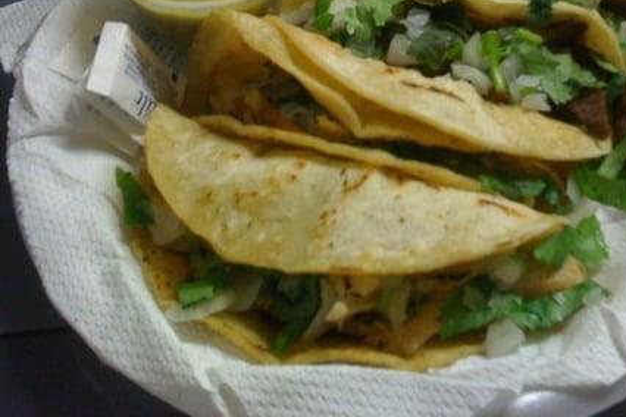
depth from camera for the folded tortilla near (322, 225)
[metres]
0.364m
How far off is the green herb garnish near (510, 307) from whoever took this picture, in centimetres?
36.8cm
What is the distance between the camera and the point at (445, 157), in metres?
0.398m
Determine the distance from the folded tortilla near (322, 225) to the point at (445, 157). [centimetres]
5.3cm
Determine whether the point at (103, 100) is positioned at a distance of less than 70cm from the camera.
yes
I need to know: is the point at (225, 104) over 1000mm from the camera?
no
